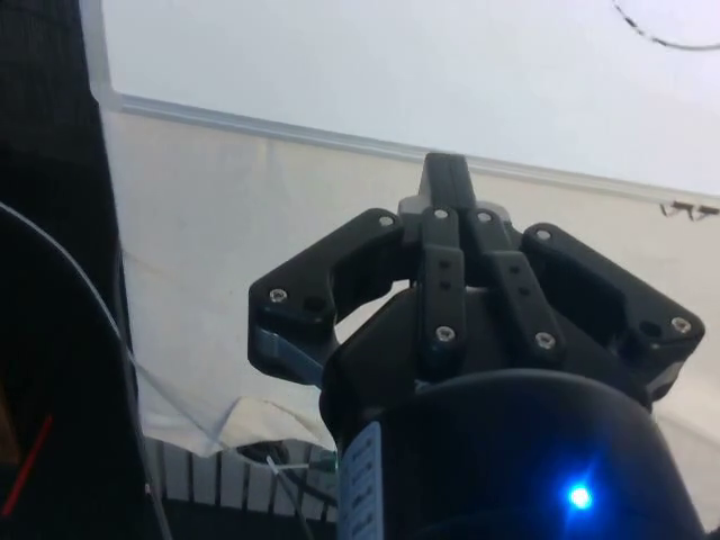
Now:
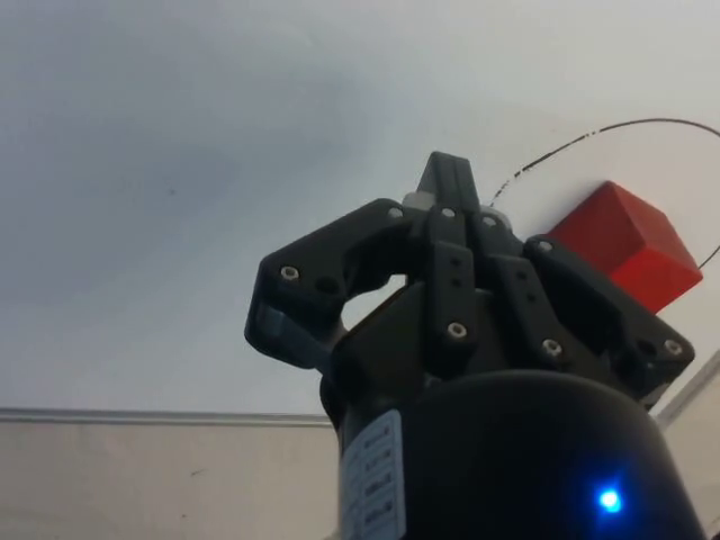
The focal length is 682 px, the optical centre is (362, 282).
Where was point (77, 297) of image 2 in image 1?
out of view
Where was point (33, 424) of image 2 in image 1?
[226, 124]
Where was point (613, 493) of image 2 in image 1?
on the gripper
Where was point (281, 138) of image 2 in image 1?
out of view
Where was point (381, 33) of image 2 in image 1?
out of view
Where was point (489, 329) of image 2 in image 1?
moved
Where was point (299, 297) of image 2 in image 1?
moved
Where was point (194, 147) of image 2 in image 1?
out of view
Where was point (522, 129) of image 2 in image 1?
out of view
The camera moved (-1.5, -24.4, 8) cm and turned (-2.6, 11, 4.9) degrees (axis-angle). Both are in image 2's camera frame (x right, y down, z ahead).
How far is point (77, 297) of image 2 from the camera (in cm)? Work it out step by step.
Match in image 1: out of view, so can't triangulate
Depth by eye ≈ 38.6 cm
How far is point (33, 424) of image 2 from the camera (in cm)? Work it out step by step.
Match in image 1: (226, 124)
Lens distortion: small
With the camera's turn undone = (226, 124) rotated by (2.6, -11, -4.9) degrees = (64, 99)
Disparity in y = 99 − 424 = -325 px
Pixels from centre = 99 − 282 = -183 px
Depth = (focal length × move down − pixels from centre × move ahead) / disparity = (682 × (-24.4) − (-183) × 8) / (-325) = (-16640.8 − (-1464)) / (-325) = -15176.8 / (-325) = 46.7 cm
